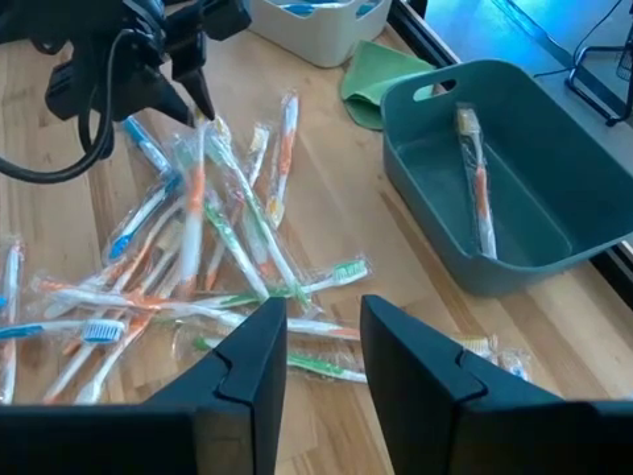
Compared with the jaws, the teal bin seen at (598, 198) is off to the right.
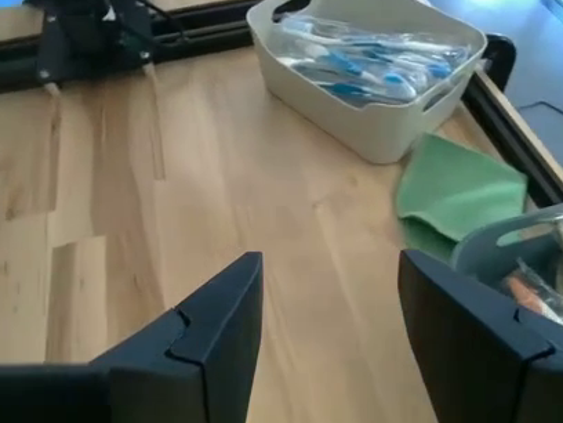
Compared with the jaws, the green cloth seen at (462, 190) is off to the right.
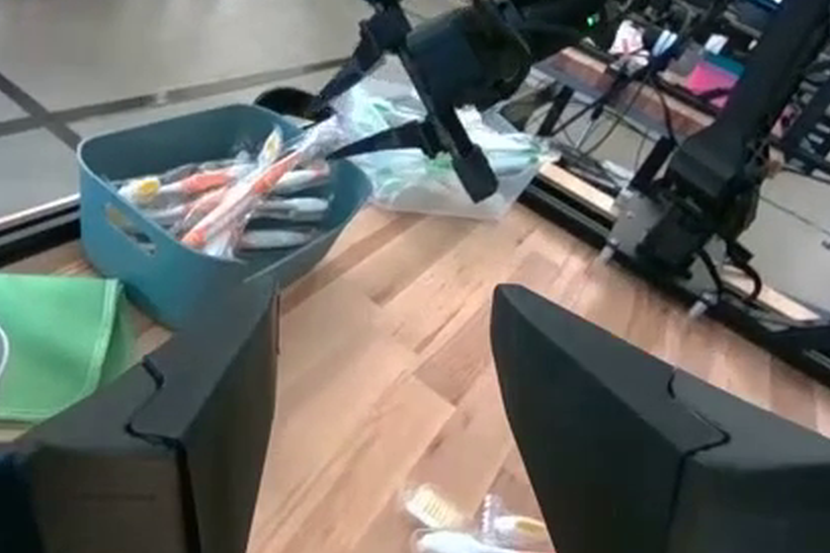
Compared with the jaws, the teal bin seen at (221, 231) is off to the left.
